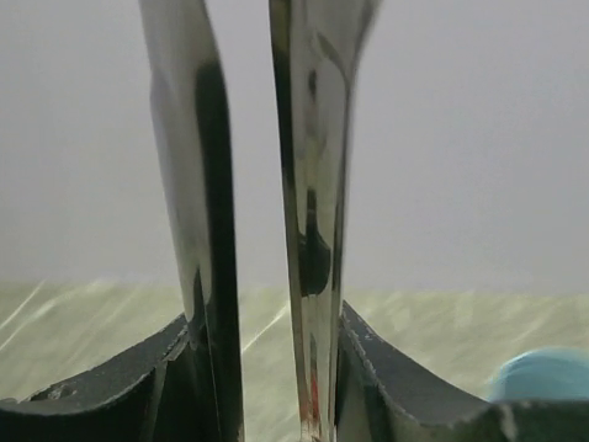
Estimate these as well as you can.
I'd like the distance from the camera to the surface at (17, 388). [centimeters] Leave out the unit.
45.3

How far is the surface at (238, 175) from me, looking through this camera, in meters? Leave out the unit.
0.501

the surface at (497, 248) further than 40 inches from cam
no

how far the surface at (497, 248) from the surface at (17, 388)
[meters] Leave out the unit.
0.524

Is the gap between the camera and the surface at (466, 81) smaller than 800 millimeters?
yes

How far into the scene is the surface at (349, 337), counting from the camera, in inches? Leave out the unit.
4.2

